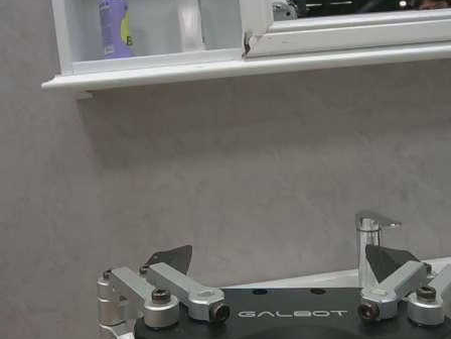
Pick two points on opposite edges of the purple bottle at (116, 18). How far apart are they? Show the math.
Actual size ≈ 4.0 cm
Edges: (101, 20), (128, 18)
Size in pixels = sqrt((128 - 101)^2 + (20 - 18)^2) = 27 px
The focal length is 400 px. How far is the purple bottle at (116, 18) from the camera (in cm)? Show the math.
Distance from the camera = focal length * actual size / size in pixels = 400 * 4.0 / 27 = 59.3 cm
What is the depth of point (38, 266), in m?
0.697
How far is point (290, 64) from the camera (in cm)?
59.5
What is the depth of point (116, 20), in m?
0.596
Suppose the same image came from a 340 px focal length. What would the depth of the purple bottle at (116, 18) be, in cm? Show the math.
Distance from the camera = focal length * actual size / size in pixels = 340 * 4.0 / 27 = 50.4 cm
